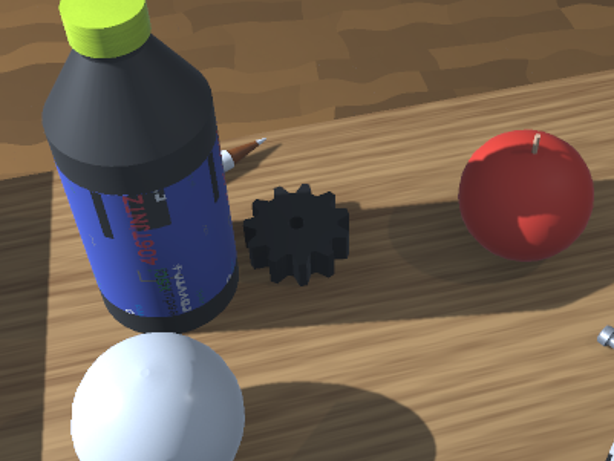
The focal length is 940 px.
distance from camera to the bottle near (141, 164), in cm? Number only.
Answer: 35.1
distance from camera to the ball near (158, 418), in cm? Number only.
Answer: 33.8
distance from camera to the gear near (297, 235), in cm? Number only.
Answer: 45.0
